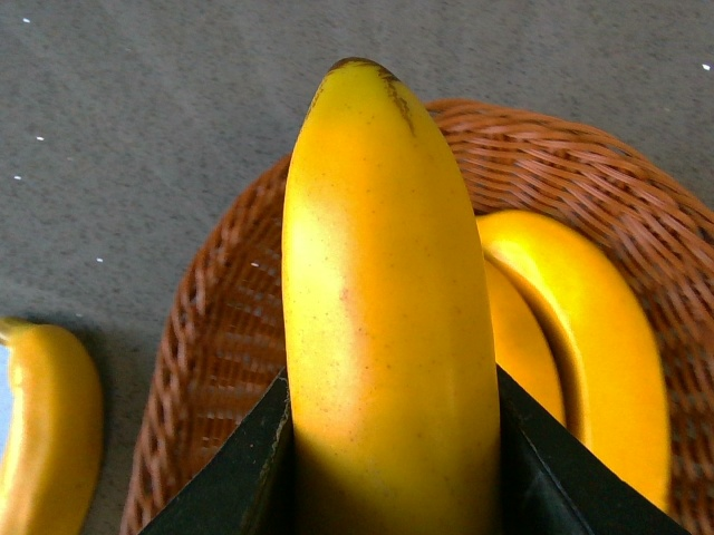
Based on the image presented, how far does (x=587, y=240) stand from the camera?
0.657 ft

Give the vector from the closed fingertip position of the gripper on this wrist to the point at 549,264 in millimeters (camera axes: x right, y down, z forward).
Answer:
(74, -26, 89)

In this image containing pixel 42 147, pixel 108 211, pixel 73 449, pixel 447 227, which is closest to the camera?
pixel 447 227

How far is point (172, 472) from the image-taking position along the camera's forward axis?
7.08 inches

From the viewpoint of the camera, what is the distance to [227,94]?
313mm

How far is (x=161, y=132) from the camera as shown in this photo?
30.9 centimetres

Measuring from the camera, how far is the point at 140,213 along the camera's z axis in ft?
0.95

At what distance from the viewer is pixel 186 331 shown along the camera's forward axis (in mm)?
192

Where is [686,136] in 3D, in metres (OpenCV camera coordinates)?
(0.193, -0.080, 0.258)

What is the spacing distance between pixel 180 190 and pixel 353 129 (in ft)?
0.80

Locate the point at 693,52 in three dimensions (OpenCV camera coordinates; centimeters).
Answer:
(21.0, -13.8, 27.6)

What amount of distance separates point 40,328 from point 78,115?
0.17 m

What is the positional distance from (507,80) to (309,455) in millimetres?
283

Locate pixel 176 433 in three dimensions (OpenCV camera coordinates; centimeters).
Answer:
(-7.5, 6.6, 18.3)

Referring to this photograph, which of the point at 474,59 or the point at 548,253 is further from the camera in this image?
the point at 474,59

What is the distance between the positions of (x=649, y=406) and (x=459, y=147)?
0.437ft

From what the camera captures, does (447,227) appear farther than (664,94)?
No

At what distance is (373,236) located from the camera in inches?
2.83

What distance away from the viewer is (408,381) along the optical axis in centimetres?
6.8

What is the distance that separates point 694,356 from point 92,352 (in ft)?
1.01

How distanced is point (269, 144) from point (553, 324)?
0.21 meters

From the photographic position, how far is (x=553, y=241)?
7.65 inches

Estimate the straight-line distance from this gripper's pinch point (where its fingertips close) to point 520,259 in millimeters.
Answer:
117

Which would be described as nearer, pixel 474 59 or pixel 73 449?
pixel 73 449

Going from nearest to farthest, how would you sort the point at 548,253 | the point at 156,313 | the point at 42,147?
the point at 548,253 → the point at 156,313 → the point at 42,147

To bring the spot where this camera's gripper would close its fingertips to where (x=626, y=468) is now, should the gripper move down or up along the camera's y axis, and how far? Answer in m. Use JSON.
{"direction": "down", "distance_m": 0.049}

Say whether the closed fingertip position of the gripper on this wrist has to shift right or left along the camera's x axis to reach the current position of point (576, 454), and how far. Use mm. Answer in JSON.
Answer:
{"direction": "right", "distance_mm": 26}
